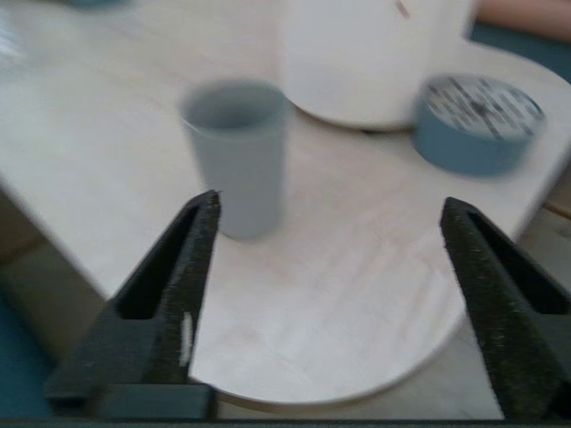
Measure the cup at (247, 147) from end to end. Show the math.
Physical size ≈ 13.8 cm
Edge pixels: (225, 81), (274, 228)
Size in the image = √((274 − 225)² + (228 − 81)²) = 155 px
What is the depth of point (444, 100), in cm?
42.4
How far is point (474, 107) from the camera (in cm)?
41.8
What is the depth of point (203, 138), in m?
0.290
